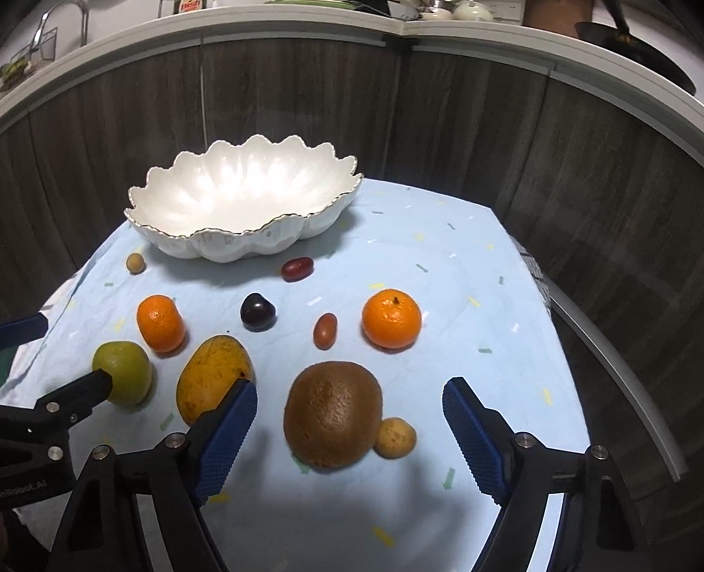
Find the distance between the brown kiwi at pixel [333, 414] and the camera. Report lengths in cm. 13.3 cm
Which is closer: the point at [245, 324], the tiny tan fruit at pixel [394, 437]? the tiny tan fruit at pixel [394, 437]
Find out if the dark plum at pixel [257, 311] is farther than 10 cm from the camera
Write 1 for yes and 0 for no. 1
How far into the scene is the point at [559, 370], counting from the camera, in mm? 204 mm
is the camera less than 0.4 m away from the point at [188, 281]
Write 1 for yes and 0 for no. 1
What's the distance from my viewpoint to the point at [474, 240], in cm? 35.1 cm
